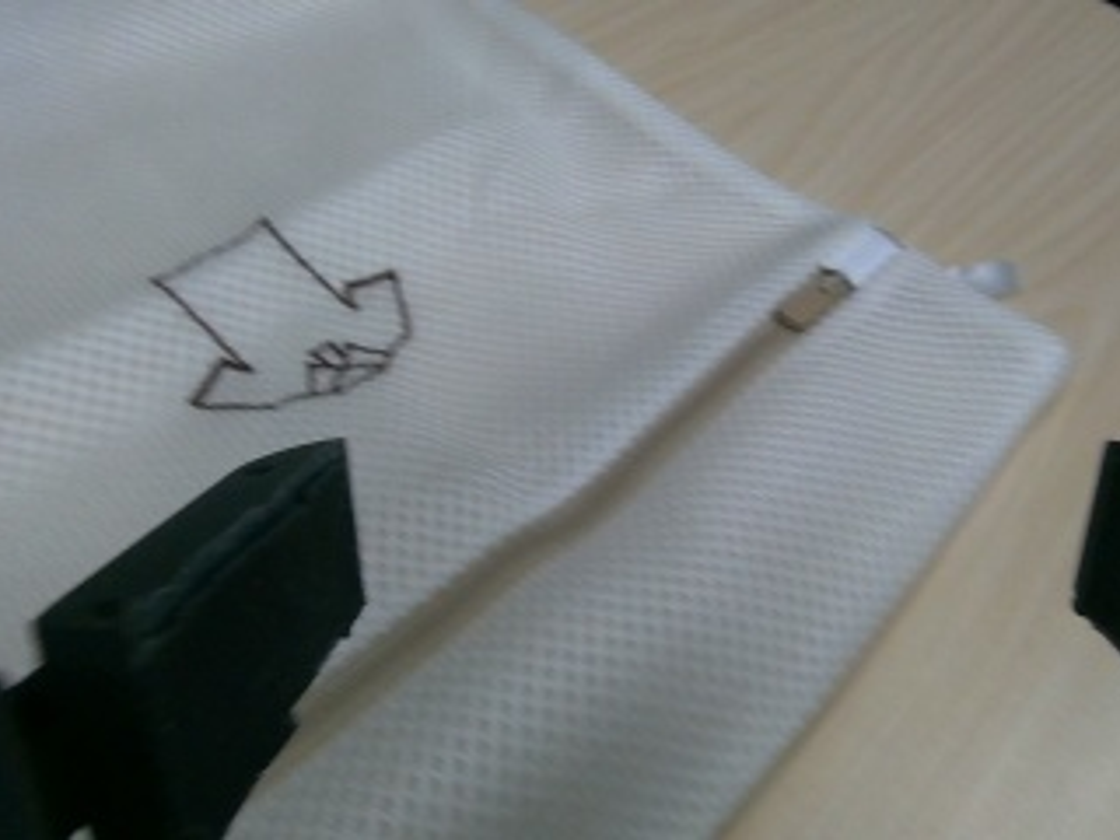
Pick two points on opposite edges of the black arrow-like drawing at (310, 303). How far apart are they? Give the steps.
True size ≈ 5.2 cm
Edge pixels: (210, 336), (396, 276)
Size in the image = √((396 - 210)² + (336 - 276)²) = 195 px
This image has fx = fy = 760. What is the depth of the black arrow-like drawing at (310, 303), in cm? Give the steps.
Distance = focal length · true size / size in the image = 760 · 5.2 / 195 = 20.3 cm
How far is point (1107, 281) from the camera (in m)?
0.26
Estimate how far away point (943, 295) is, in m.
0.23
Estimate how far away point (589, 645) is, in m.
0.17
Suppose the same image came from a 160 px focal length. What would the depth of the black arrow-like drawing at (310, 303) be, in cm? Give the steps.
Distance = focal length · true size / size in the image = 160 · 5.2 / 195 = 4.3 cm
